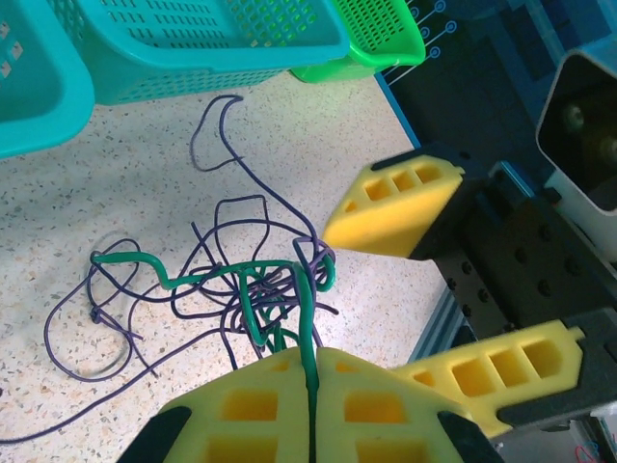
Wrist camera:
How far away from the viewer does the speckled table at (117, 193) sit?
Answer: About 27.1 centimetres.
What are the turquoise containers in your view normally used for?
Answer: They are normally used for holding and storing small items.
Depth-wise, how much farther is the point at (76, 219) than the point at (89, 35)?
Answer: About 4.7 centimetres.
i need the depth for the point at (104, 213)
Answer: About 26.0 centimetres.
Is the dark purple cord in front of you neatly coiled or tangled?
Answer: Tangled
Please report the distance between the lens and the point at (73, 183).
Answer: About 25.3 centimetres.
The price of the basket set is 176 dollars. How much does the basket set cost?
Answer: The basket set costs 176 dollars.
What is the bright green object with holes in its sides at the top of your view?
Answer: It is a plastic basket.
